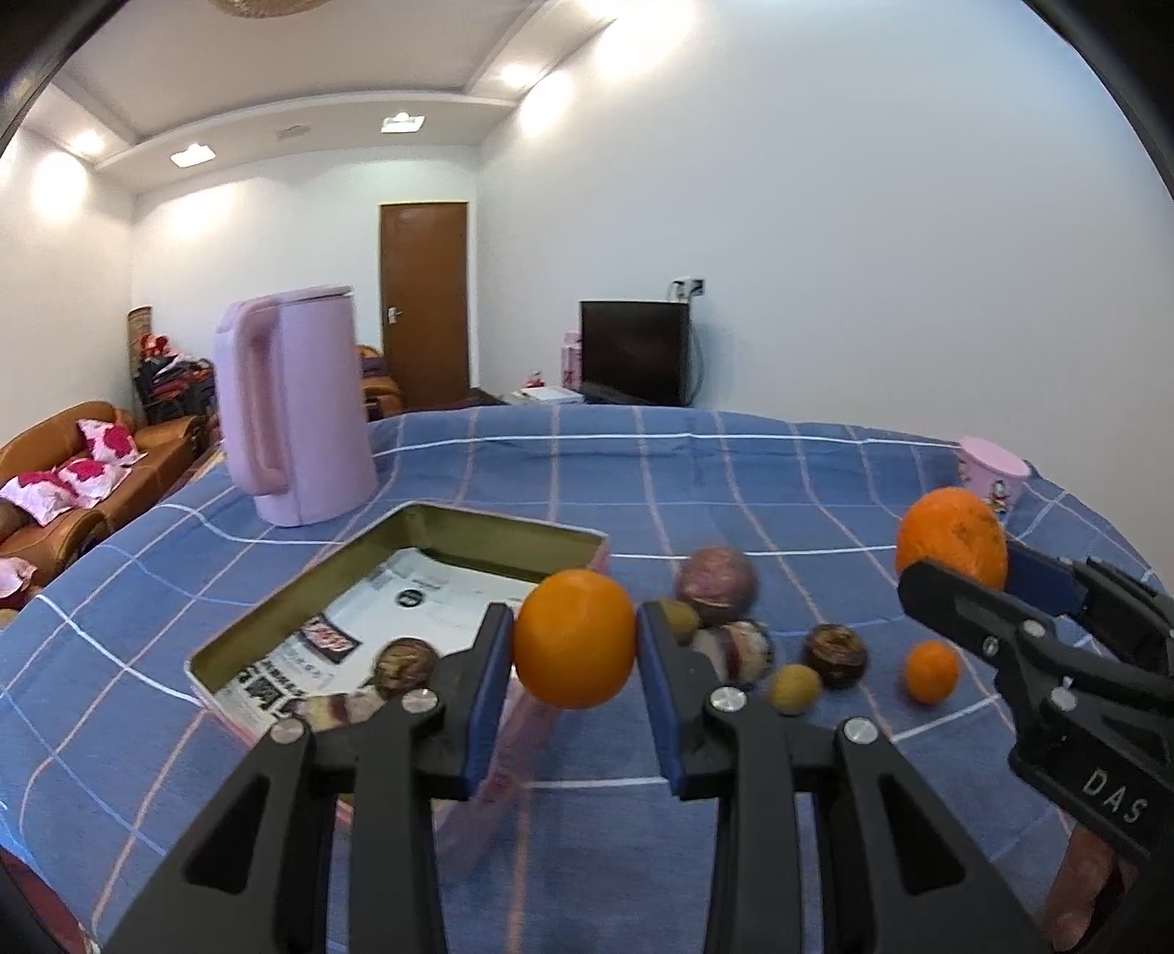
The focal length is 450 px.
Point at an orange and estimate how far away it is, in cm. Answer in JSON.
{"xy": [577, 624], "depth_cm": 11.0}
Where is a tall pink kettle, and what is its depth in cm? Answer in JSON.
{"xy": [287, 356], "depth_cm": 30.4}
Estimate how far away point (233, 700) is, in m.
0.16
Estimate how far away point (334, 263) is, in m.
3.22
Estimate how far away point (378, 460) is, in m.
0.47
